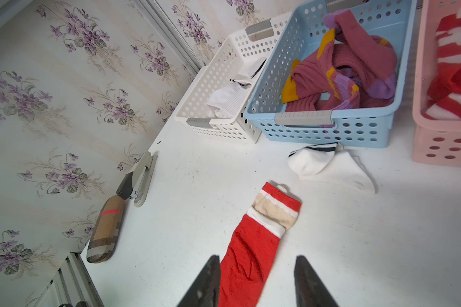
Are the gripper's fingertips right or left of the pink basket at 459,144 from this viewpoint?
Left.

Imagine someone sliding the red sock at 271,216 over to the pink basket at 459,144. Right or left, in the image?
Right.

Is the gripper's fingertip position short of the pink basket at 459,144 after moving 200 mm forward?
No.

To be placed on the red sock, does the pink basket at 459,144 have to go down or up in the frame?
Down.

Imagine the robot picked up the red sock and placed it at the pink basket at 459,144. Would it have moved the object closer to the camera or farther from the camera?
Closer.

